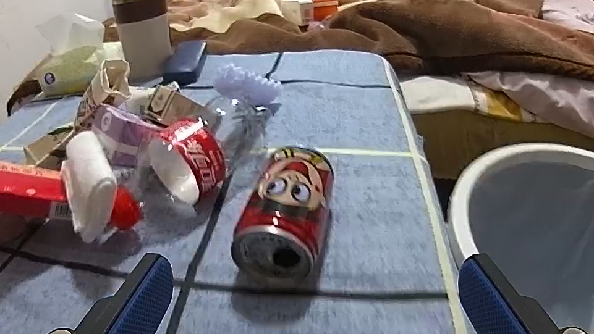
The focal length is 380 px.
[request] How wide must the gripper open to fit around the can at (277, 244)?
[reply] Side to side, the width of the can at (277, 244) is about 4.8 centimeters.
[request] Give me the range from the camera to the can at (277, 244).
[reply] The distance between the lens and the can at (277, 244) is 19.9 centimeters.
